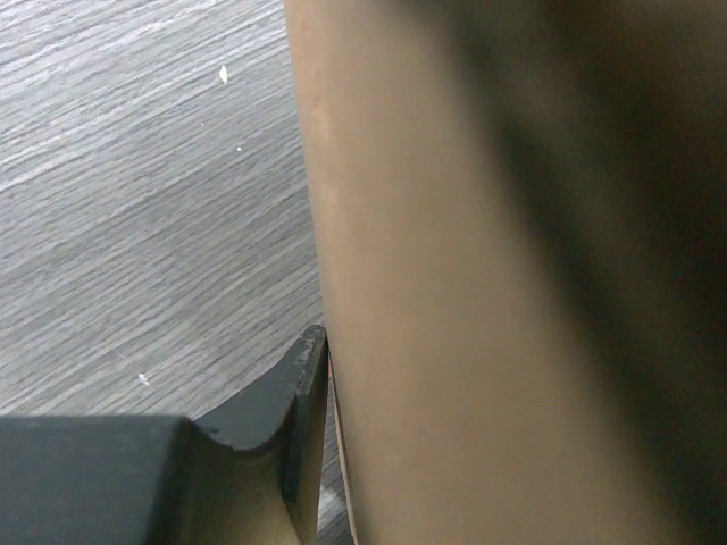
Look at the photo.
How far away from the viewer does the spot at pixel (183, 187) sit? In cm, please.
17.1
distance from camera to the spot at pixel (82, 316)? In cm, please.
15.8
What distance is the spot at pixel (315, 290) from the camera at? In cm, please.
18.5
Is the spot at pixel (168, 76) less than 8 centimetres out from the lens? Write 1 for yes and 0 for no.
0
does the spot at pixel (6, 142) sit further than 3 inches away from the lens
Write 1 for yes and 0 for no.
1
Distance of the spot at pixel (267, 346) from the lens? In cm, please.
17.8
